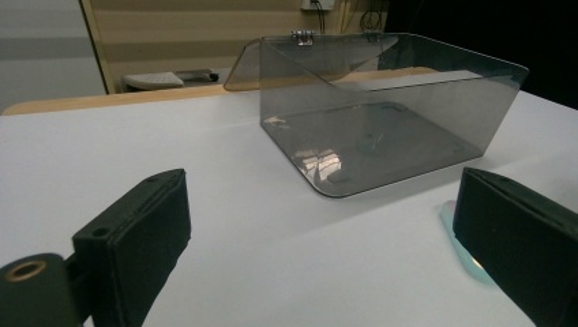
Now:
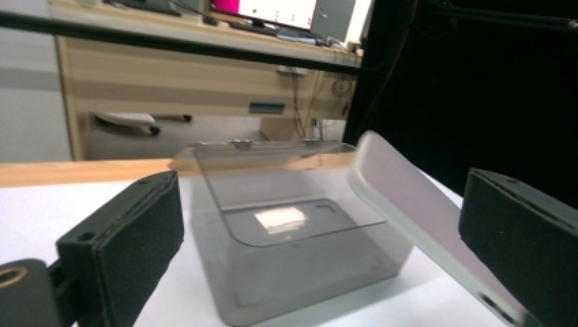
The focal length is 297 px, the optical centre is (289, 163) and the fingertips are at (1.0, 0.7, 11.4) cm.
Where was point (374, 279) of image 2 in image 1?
[460, 159]
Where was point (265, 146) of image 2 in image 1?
[327, 39]
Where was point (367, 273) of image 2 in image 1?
[450, 155]
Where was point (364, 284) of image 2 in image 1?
[451, 163]
